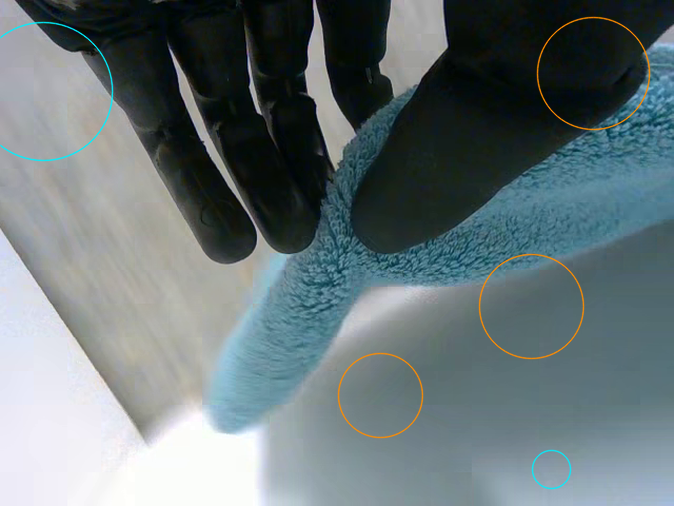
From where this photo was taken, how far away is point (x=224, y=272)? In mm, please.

623 mm

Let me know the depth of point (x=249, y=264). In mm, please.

627 mm

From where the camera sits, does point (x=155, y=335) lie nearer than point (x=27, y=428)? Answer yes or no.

No

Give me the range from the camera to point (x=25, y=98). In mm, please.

560 mm

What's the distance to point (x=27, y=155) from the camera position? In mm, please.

567 mm

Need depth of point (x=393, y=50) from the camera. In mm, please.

625 mm

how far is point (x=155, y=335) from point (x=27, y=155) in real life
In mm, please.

306 mm

